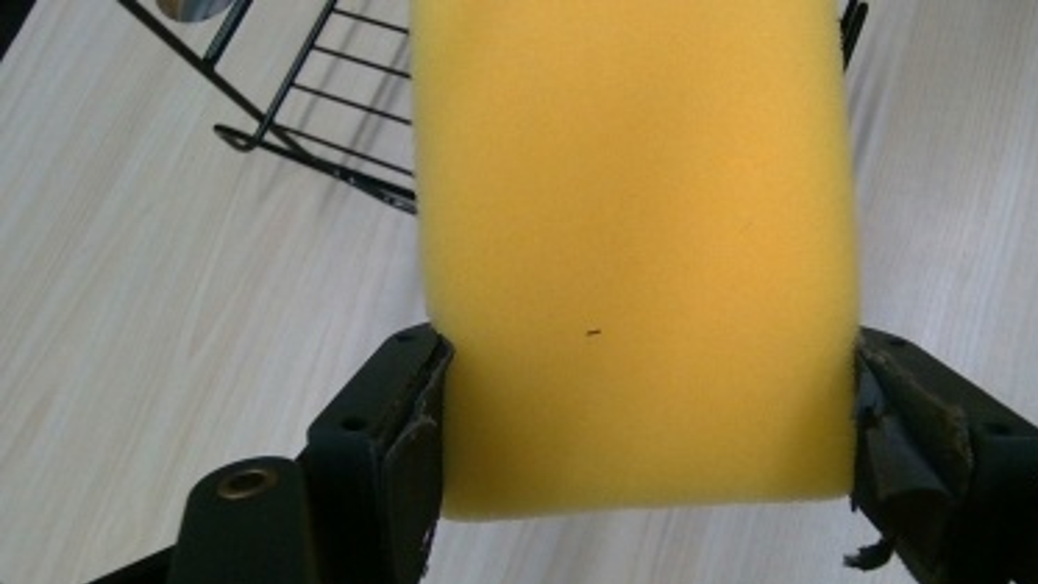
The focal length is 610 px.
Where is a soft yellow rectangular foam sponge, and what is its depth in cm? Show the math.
Pixel: (633, 123)
Opposite edges: (424, 261), (852, 241)
Apparent size = √((852 − 424)² + (261 − 241)²) = 428 px
Physical size ≈ 6.7 cm
Distance = focal length × physical size ÷ apparent size = 610 × 6.7 ÷ 428 = 9.5 cm
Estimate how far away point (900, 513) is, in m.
0.076
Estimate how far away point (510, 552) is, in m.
0.218
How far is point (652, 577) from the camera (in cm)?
21.1
